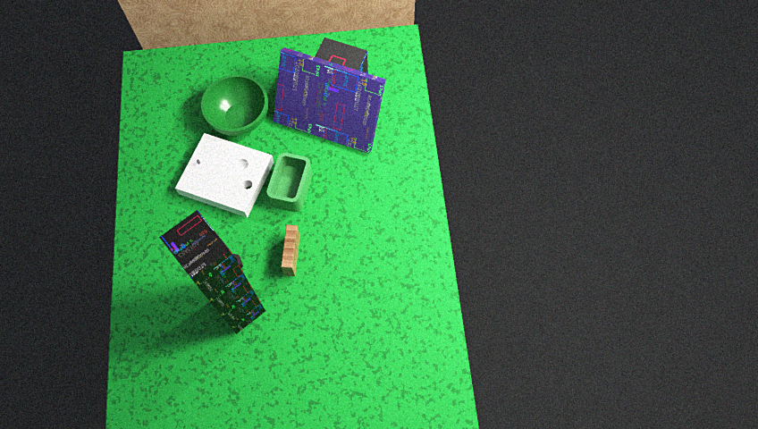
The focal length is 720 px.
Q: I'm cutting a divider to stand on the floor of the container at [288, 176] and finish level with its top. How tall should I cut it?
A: Around 33 mm.
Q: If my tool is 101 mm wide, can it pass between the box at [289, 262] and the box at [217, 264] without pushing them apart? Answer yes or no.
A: No.
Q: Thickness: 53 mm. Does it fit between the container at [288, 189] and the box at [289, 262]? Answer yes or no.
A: No.
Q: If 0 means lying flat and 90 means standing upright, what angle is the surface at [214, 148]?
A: Around 0°.
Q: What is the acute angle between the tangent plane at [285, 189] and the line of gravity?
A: Around 90°.
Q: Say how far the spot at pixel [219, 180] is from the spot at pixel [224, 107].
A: Around 143 mm.
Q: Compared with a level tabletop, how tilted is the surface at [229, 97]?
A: Around 39°.
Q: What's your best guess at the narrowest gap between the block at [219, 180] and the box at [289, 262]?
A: Around 73 mm.
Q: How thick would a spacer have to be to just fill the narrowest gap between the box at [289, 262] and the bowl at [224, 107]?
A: Around 177 mm.
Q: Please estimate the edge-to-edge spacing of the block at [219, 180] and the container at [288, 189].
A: Around 16 mm.
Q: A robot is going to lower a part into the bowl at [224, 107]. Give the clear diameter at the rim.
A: Around 96 mm.
